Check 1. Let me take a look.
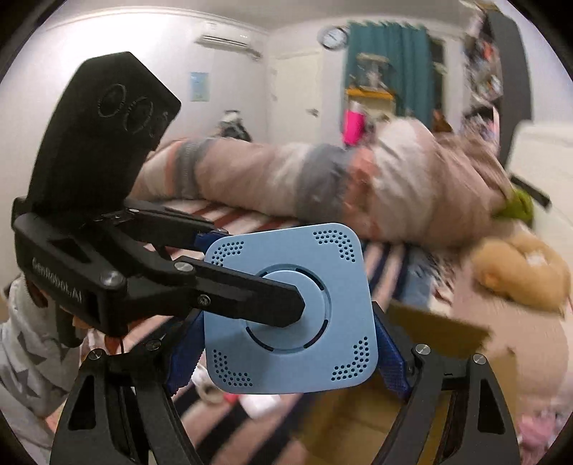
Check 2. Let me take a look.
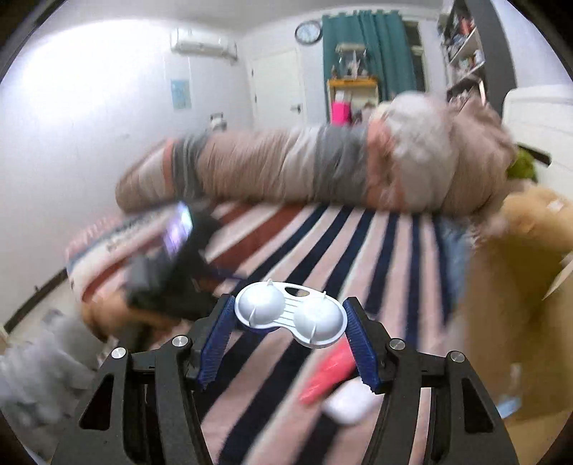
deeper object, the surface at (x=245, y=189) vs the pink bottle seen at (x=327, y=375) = surface at (x=245, y=189)
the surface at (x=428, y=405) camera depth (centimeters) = 16
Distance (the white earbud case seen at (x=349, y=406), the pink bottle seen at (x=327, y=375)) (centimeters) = 4
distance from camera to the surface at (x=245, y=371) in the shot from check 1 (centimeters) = 9
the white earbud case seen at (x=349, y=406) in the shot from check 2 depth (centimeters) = 17
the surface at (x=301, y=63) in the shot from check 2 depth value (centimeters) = 238
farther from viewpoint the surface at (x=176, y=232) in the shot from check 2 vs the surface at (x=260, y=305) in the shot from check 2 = surface at (x=176, y=232) in the shot from check 2
